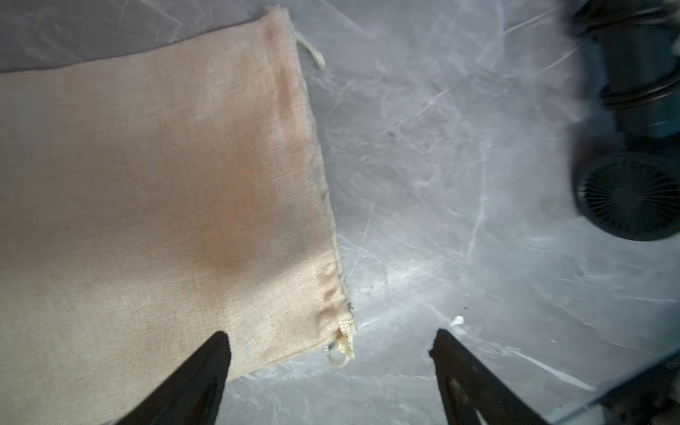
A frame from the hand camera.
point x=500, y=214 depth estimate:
0.205 m
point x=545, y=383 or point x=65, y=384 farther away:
Point x=545, y=383
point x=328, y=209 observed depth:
0.178 m
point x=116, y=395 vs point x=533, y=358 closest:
Point x=116, y=395
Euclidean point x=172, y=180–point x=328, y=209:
0.106 m
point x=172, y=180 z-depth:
0.158 m
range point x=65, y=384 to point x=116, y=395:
0.031 m
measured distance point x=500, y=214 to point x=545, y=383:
0.162 m
